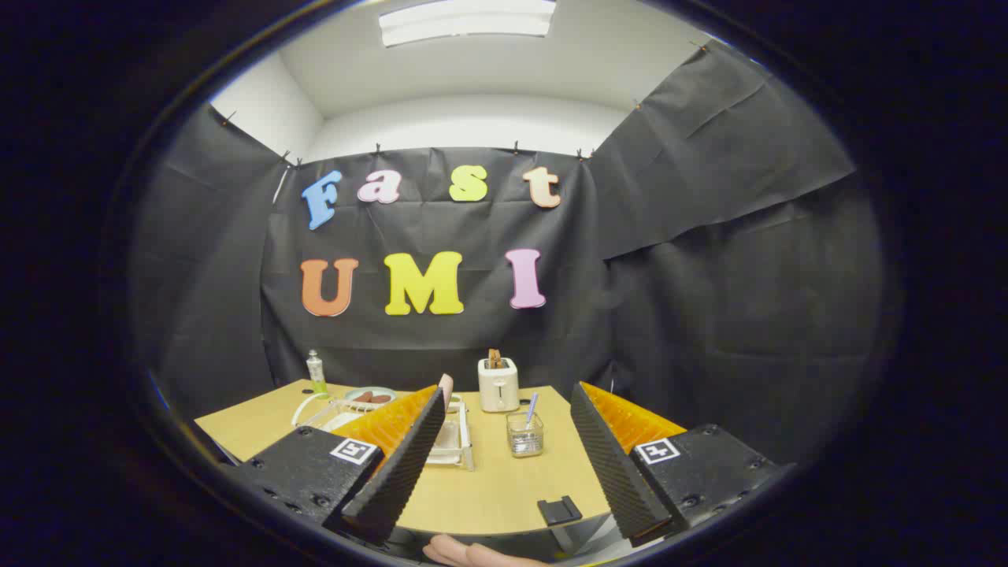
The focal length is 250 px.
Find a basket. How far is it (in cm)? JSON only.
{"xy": [525, 434], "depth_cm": 46.3}
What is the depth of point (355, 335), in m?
0.981
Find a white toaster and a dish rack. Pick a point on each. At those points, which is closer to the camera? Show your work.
White toaster: pixel (498, 384), depth ≈ 74.3 cm
Dish rack: pixel (453, 440), depth ≈ 50.5 cm
Compare the depths: 50.5 < 74.3
Closer to the camera: dish rack
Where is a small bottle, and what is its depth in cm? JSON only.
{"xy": [316, 372], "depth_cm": 66.9}
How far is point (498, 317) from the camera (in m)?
1.129
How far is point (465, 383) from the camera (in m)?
1.057
